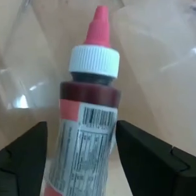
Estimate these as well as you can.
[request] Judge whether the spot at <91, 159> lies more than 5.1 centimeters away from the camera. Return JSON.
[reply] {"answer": true}
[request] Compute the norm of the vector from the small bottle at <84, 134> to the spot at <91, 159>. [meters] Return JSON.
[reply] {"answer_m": 0.013}
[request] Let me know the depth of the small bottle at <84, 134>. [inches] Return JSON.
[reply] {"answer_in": 3.8}
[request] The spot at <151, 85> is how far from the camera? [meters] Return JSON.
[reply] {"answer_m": 0.145}
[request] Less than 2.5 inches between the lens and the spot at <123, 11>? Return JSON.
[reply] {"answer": false}
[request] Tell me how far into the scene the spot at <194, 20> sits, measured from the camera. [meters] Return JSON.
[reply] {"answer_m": 0.148}
